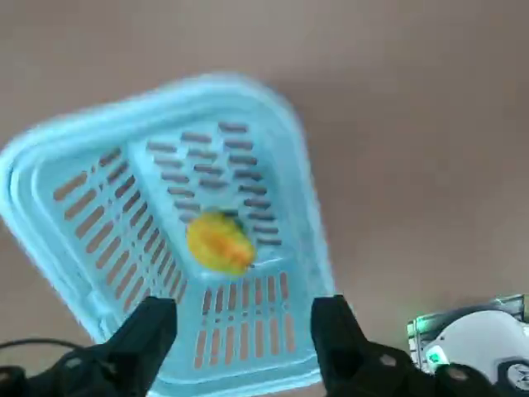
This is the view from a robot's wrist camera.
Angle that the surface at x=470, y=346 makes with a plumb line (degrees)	9°
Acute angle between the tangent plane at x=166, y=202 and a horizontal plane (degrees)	11°
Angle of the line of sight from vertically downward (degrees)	27°
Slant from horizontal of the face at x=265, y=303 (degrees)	85°
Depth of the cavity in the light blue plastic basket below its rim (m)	0.179 metres
